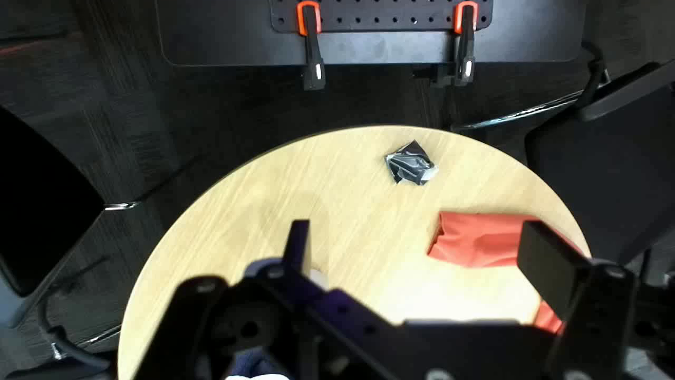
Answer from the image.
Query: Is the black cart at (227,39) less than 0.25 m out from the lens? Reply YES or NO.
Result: NO
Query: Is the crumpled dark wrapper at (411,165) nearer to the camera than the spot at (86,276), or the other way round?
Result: the crumpled dark wrapper at (411,165)
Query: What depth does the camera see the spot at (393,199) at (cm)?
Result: 64.7 cm
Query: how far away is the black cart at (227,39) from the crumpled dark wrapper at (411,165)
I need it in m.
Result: 0.329 m
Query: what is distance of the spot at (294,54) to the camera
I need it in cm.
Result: 56.2 cm
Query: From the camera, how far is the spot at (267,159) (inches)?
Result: 23.4 in
